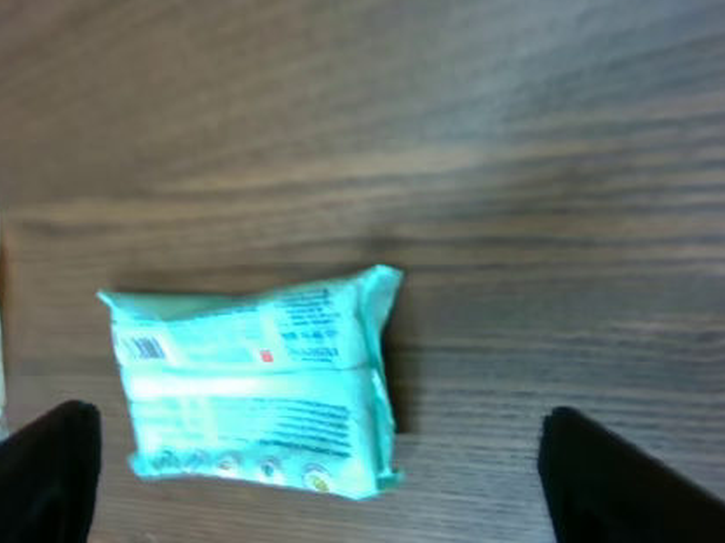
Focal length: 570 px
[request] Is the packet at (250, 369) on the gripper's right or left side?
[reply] Left
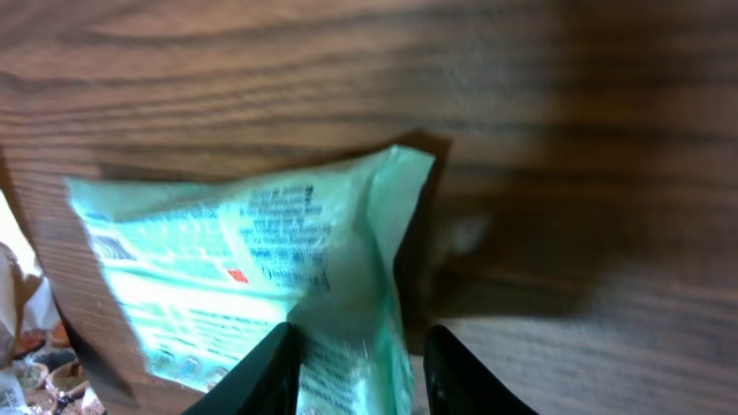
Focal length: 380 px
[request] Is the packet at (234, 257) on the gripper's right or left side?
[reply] Left
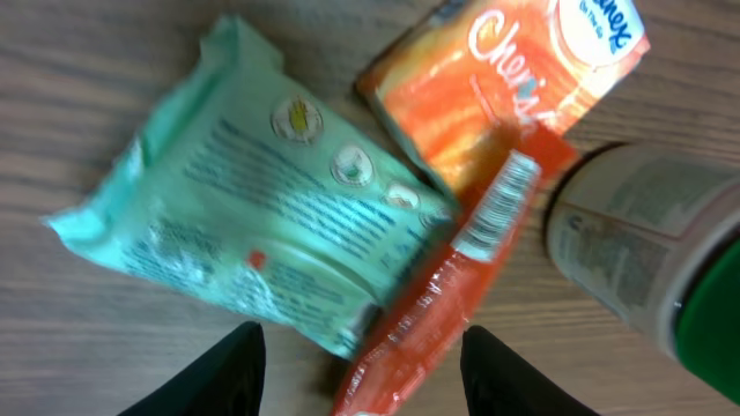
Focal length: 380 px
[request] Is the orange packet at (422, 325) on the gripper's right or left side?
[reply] Right
